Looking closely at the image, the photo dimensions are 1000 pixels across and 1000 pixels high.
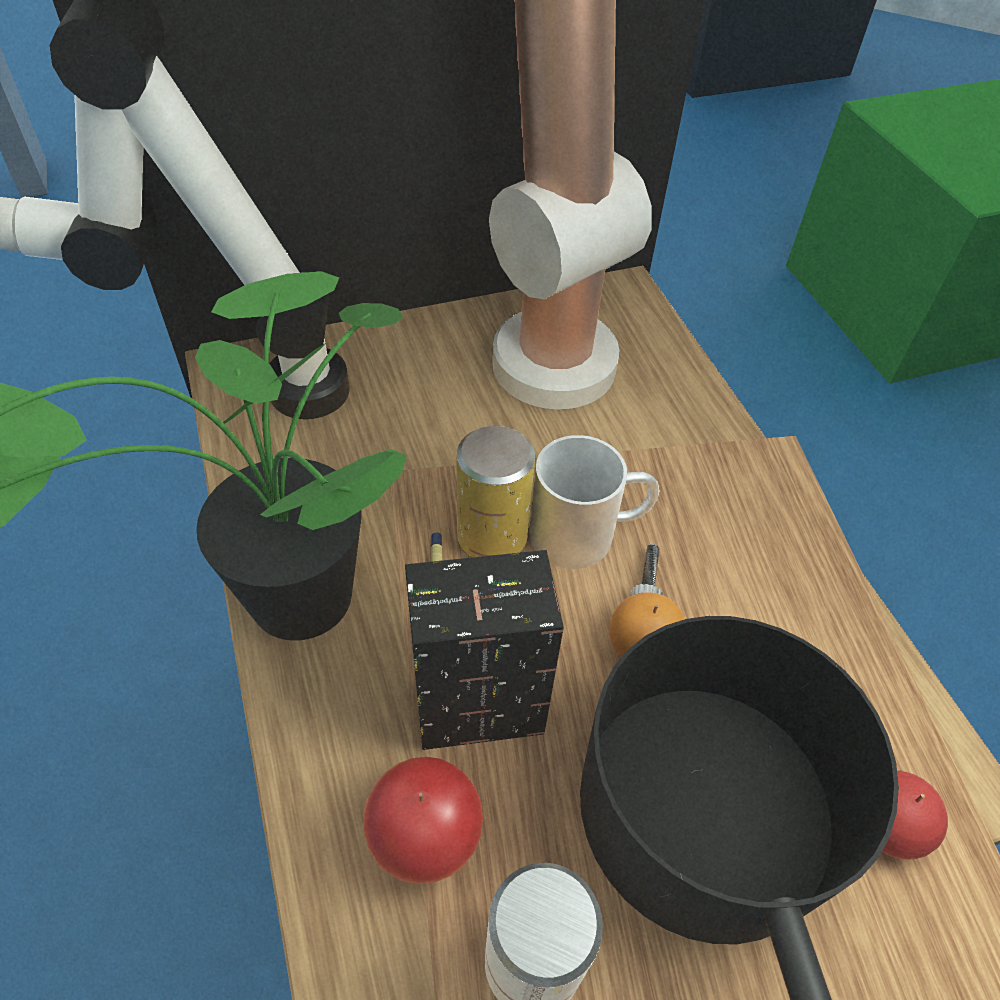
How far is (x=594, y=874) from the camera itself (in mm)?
624

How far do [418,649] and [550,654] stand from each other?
0.305ft

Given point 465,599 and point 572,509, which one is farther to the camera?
point 572,509

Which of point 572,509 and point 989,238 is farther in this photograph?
point 989,238

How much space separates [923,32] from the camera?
120.90 inches

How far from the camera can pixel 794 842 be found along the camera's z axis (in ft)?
2.096

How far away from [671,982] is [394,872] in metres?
0.203

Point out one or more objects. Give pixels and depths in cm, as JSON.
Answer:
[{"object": "mug", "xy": [581, 480], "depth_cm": 80.8}, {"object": "can", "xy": [541, 934], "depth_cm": 48.6}]

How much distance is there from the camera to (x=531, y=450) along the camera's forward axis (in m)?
0.718

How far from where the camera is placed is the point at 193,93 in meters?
0.755

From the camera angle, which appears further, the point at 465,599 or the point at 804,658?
the point at 804,658

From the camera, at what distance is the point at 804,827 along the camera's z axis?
25.44 inches

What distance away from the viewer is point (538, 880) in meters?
0.504

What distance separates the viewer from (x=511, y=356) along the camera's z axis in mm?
918

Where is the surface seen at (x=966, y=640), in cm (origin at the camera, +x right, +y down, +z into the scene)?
(82.0, 24.7, 150.3)

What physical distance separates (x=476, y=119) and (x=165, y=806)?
105.3 cm

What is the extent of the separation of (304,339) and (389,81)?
25.4 cm

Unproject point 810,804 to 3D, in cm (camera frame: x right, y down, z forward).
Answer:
(23.9, 23.4, 65.7)
